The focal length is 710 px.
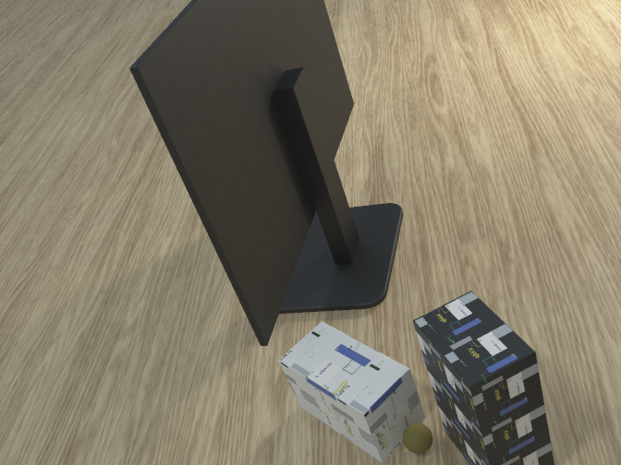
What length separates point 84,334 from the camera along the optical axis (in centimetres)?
104.4

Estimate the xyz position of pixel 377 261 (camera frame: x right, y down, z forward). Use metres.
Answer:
(0.090, 0.039, 0.963)

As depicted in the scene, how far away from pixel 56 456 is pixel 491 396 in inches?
21.85

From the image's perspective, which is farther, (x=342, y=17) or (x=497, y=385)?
(x=342, y=17)

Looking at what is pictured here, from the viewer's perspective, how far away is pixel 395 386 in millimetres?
696

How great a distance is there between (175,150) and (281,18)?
34.0 cm

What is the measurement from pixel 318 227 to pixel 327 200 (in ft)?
0.514

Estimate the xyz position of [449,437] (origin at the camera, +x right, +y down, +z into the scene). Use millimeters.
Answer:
(139, 206, 719)

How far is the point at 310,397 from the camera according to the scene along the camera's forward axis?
76.1 centimetres

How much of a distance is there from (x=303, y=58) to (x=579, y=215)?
1.362 ft

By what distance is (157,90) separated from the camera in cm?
59.7

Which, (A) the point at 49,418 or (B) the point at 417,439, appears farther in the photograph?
(A) the point at 49,418

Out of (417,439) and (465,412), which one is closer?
(465,412)

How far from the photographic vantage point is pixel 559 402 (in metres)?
0.716

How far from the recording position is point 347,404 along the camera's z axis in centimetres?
69.1

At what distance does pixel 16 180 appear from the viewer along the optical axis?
1.595m

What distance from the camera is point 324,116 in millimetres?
1007
